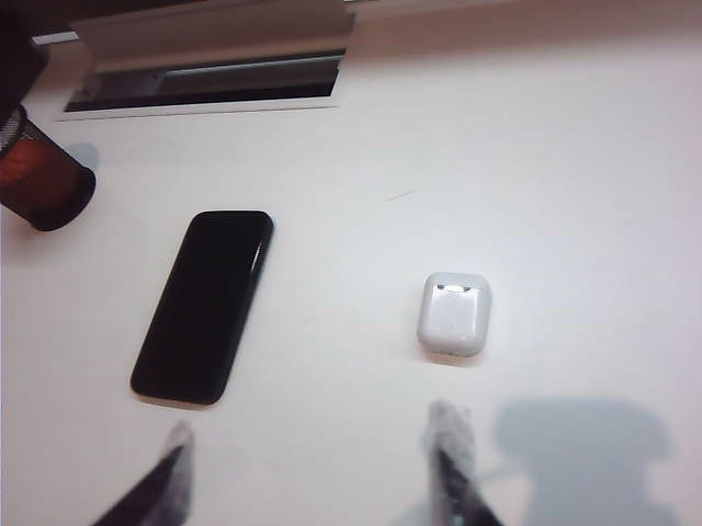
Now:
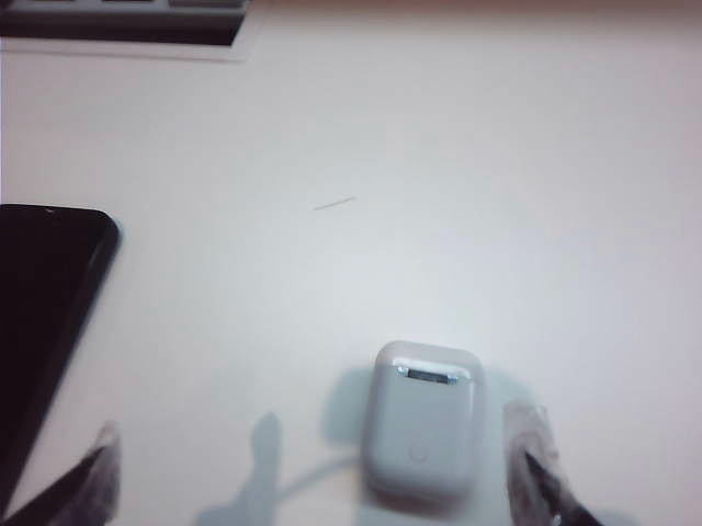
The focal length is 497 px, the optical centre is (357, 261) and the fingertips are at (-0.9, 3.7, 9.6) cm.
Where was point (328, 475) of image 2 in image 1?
[401, 345]
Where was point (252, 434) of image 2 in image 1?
[357, 327]
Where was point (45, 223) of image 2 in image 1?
[228, 221]
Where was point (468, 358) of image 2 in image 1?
[480, 278]
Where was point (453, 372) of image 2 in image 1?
[469, 285]
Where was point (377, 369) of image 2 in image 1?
[426, 288]
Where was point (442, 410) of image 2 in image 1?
[462, 305]
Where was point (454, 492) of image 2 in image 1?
[472, 349]
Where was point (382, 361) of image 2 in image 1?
[428, 283]
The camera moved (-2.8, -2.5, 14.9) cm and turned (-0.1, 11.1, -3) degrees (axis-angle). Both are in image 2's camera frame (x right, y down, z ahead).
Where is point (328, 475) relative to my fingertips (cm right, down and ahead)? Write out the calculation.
In image 1: (401, 345)
Lens distortion: small
Without the rotation = (401, 345) rotated by (0.1, -11.1, 3) degrees = (300, 344)
Parallax in y = 344 - 475 = -131 px
Pixels from centre = 344 - 261 = 83 px
Depth = (focal length × move down - pixels from centre × move ahead) / parallax = (497 × (-2.5) - 83 × 14.9) / (-131) = (-1242.5 - 1236.7) / (-131) = -2479.2 / (-131) = 18.9 cm
Right of the camera = (x - centre x) × depth / focal length = (328 - 357) × 18.9 / 497 = -1.1 cm
Down from the camera = (y - centre y) × depth / focal length = (475 - 261) × 18.9 / 497 = 8.1 cm
Offset = (right, down, depth) - fingertips = (-1.1, 8.1, 18.9) - (-0.9, 3.7, 9.6) = (-0.2, 4.4, 9.3) cm
Between the fingers? no
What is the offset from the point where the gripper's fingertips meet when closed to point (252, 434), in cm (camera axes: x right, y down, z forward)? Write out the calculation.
In image 1: (357, 327)
Lens distortion: small
Without the rotation = (357, 327) rotated by (0.1, -11.1, 3) degrees = (256, 325)
Parallax in y = 325 - 434 = -109 px
Pixels from centre = 325 - 261 = 64 px
Depth = (focal length × move down - pixels from centre × move ahead) / parallax = (497 × (-2.5) - 64 × 14.9) / (-109) = (-1242.5 - 953.6) / (-109) = -2196.1 / (-109) = 20.1 cm
Right of the camera = (x - centre x) × depth / focal length = (252 - 357) × 20.1 / 497 = -4.2 cm
Down from the camera = (y - centre y) × depth / focal length = (434 - 261) × 20.1 / 497 = 7.0 cm
Offset = (right, down, depth) - fingertips = (-4.2, 7.0, 20.1) - (-0.9, 3.7, 9.6) = (-3.3, 3.3, 10.5) cm
Between the fingers? no
